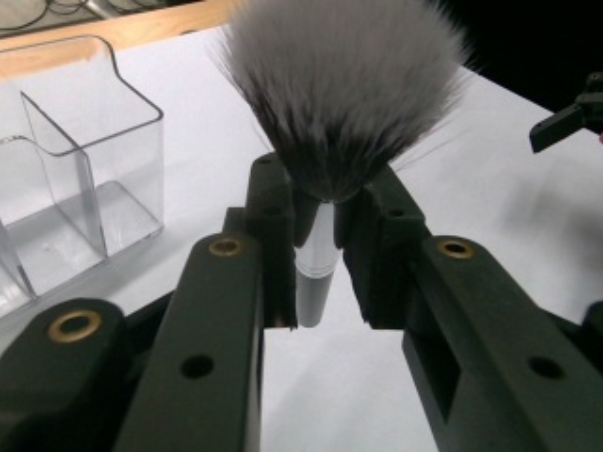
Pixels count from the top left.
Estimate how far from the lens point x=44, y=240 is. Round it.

Approximately 19cm

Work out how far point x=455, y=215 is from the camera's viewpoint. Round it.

Approximately 34cm

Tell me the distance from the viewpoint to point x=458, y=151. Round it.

Approximately 41cm

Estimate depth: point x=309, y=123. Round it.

Approximately 8cm

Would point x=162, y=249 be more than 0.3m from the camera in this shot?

No

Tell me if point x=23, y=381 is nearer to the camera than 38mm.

No

